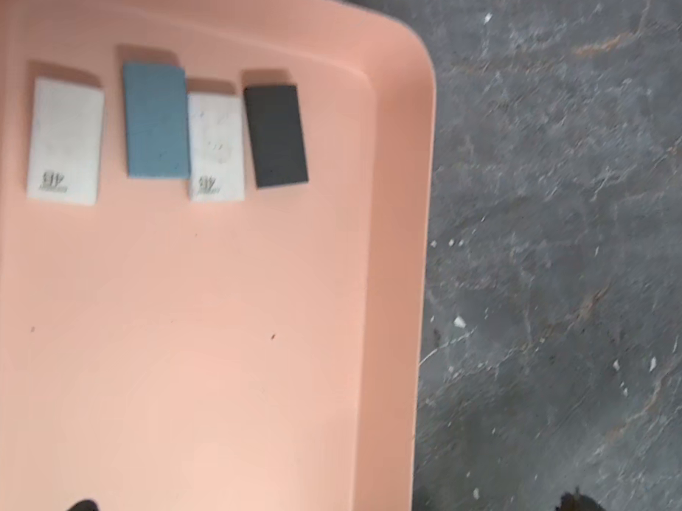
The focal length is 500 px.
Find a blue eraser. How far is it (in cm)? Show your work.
Pixel: (155, 85)
Edges: (126, 122), (186, 118)
Size in the image = sqrt((186 - 126)^2 + (122 - 118)^2) = 60 px
Actual size: about 2.4 cm
Depth = focal length * actual size / size in the image = 500 * 2.4 / 60 = 20.0 cm
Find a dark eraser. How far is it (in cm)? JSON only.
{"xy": [273, 110], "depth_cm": 23.0}
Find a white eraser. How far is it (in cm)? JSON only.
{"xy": [67, 116], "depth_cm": 19.3}
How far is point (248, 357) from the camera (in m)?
0.236
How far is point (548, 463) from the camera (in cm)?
33.9
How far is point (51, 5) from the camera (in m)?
0.196
